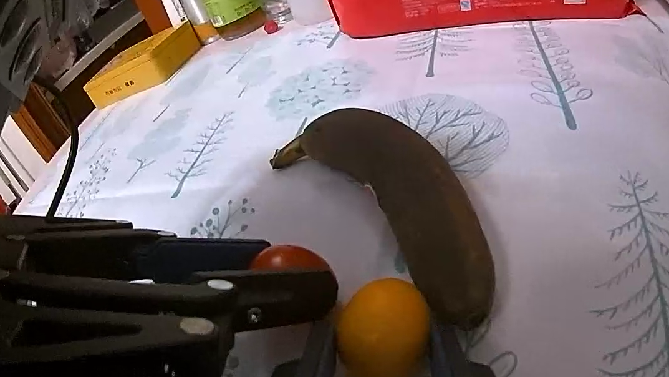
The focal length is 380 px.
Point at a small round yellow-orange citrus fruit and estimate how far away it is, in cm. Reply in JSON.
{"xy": [381, 331], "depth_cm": 11.0}
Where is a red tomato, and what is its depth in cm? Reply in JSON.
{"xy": [278, 257], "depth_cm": 14.0}
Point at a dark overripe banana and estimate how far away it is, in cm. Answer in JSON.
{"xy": [427, 206], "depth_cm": 13.8}
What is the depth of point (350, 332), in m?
0.113
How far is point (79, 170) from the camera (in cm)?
32.2
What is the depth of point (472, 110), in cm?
21.1
